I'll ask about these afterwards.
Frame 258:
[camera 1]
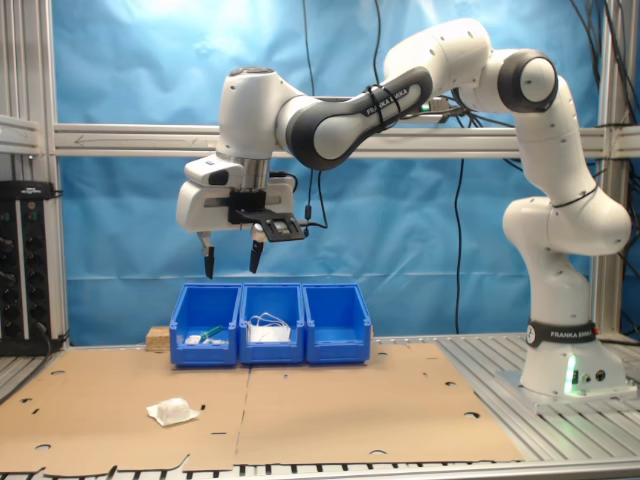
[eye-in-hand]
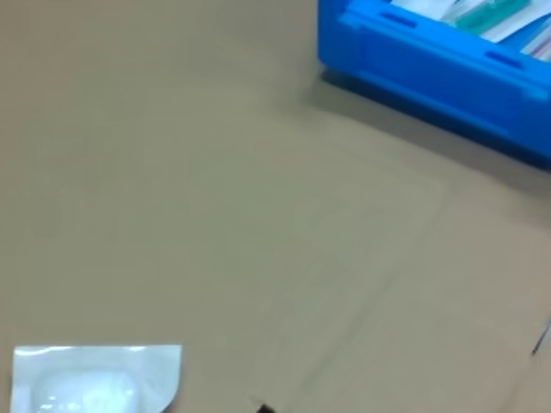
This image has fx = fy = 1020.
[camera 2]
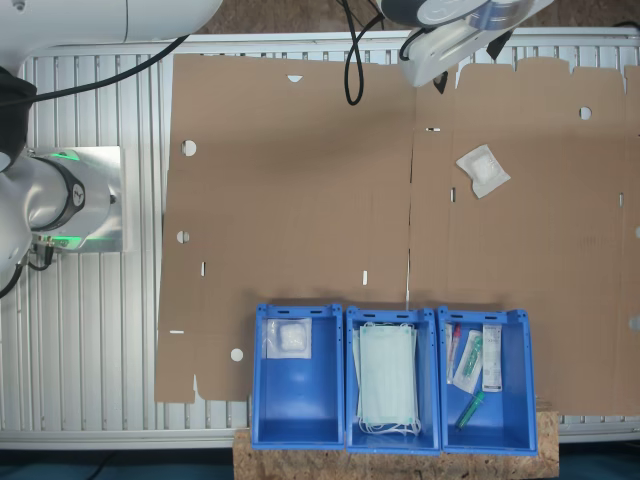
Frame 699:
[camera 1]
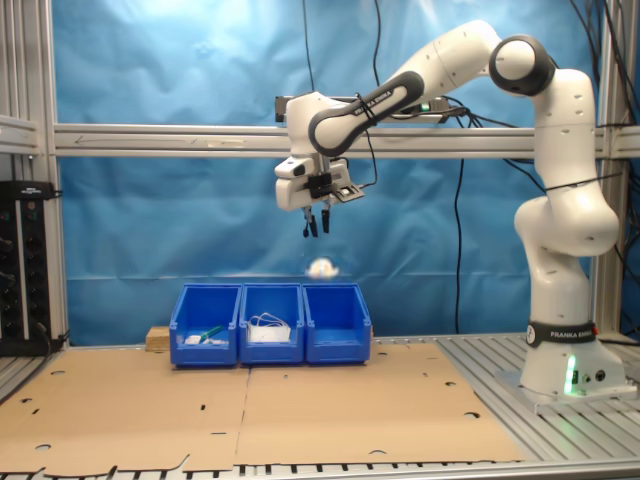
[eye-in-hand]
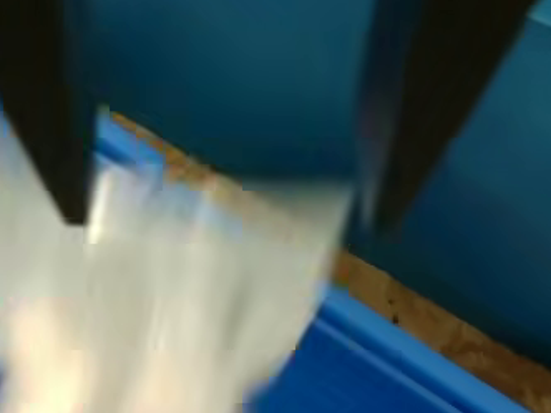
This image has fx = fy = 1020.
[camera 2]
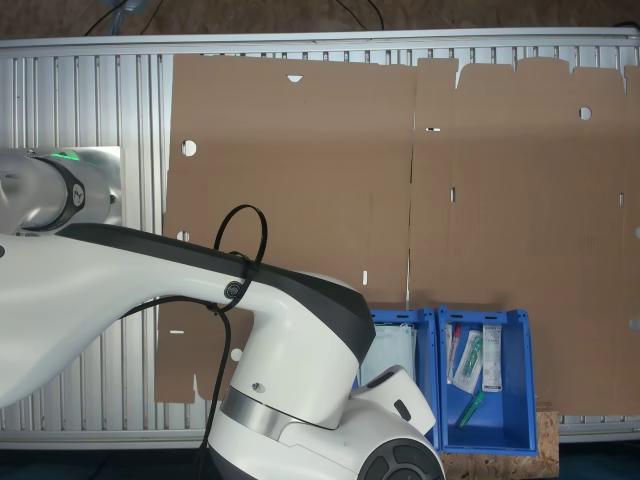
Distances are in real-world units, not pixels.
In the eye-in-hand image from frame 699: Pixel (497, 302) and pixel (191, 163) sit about 167 millimeters from each other.
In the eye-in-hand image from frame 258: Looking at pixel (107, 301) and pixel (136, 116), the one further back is pixel (136, 116).
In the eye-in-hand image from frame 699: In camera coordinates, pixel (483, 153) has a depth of 449 millimeters.
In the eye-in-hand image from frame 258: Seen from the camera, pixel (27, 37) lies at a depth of 616 millimeters.
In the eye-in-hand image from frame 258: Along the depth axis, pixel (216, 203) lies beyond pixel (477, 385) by 71 millimeters.
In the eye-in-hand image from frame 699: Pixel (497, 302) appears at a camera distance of 515 millimeters.
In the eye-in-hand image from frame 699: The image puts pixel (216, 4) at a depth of 452 millimeters.
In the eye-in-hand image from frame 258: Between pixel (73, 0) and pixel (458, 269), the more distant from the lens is pixel (73, 0).
